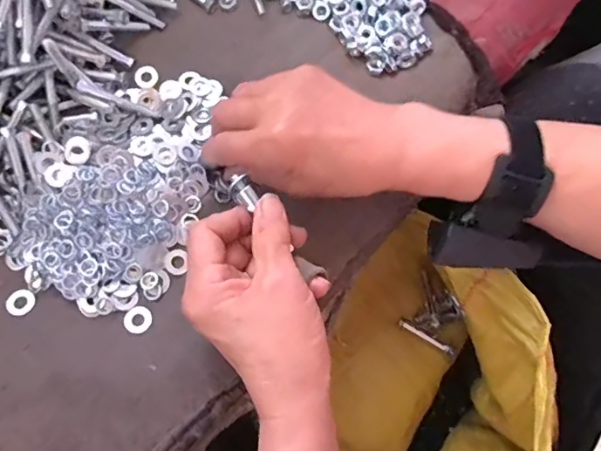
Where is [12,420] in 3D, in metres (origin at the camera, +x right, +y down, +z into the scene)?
(-0.169, 0.114, 0.302)

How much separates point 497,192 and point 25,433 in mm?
316

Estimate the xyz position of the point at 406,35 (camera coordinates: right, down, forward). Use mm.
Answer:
(80, -143, 385)

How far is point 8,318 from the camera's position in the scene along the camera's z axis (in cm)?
32.5

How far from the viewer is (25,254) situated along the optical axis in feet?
1.091

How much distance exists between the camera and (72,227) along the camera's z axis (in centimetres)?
32.6

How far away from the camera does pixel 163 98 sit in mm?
376

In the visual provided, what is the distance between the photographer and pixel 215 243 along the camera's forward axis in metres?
0.291

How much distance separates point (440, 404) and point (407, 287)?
0.762 ft

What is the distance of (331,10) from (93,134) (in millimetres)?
201

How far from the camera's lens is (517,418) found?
0.412 meters

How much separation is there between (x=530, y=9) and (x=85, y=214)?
0.386 meters

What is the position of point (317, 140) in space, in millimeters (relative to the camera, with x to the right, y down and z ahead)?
(10, -49, 296)

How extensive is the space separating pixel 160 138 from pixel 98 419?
0.187 meters

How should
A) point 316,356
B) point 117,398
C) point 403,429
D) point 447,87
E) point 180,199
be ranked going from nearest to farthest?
point 316,356 < point 117,398 < point 180,199 < point 447,87 < point 403,429

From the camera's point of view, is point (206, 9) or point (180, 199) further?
point (206, 9)

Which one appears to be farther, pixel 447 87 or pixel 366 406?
pixel 366 406

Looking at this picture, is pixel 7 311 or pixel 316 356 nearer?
pixel 316 356

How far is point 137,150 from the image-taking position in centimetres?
35.5

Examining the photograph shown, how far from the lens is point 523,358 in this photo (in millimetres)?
395

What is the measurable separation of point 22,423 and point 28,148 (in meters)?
0.173

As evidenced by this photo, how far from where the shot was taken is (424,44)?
38.9 centimetres

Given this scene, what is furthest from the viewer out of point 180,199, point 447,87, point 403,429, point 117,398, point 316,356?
point 403,429
